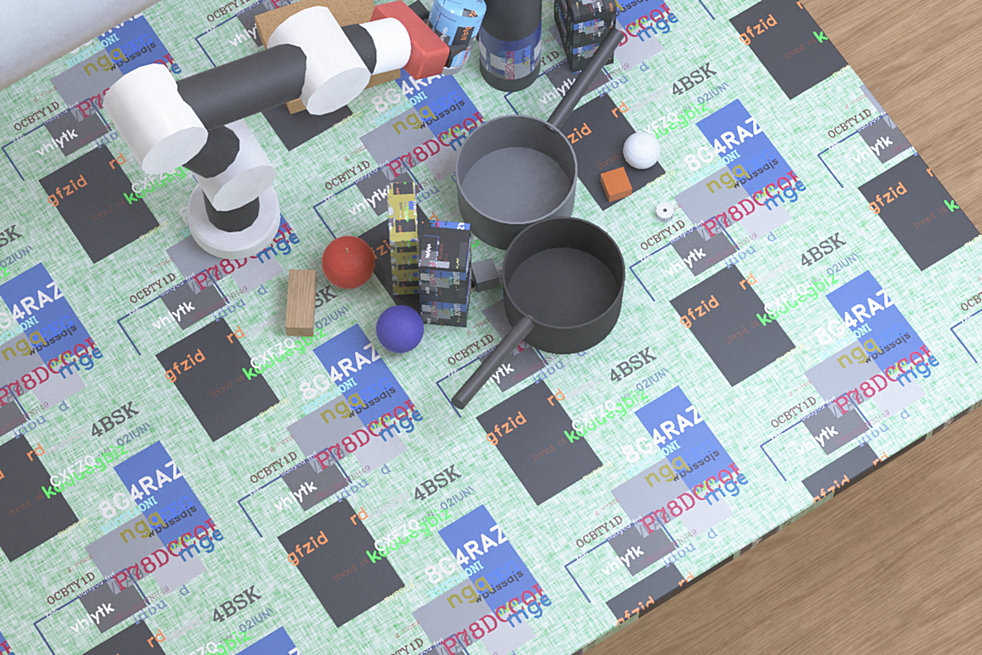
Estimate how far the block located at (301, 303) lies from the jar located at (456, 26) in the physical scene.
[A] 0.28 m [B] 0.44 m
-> B
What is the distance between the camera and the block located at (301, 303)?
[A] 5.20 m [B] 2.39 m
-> A
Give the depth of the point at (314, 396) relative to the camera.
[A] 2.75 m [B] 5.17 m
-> B
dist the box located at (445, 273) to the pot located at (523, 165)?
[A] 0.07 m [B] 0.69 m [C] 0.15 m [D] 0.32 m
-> D
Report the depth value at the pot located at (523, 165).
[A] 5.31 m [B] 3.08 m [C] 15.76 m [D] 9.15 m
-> A
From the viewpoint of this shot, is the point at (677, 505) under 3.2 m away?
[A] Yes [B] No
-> B
